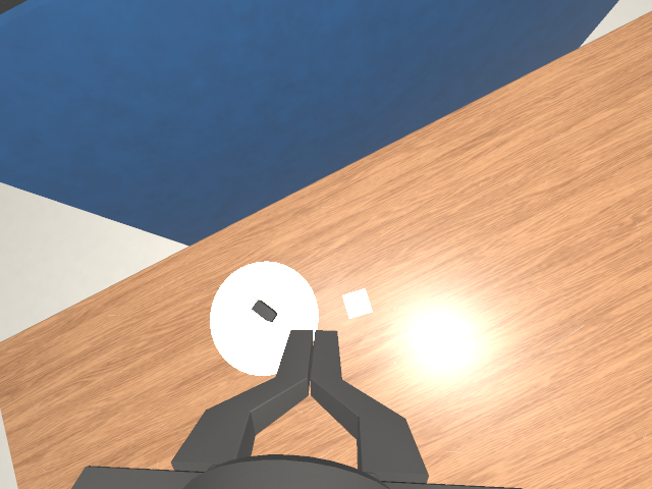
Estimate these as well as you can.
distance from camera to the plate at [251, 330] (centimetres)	44.8
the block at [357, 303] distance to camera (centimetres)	41.2
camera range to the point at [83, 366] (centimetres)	46.9
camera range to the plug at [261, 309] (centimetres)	43.8
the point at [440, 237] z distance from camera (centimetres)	44.7
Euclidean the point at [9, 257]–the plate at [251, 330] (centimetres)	188.1
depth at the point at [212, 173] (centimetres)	98.1
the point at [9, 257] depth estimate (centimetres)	159.9
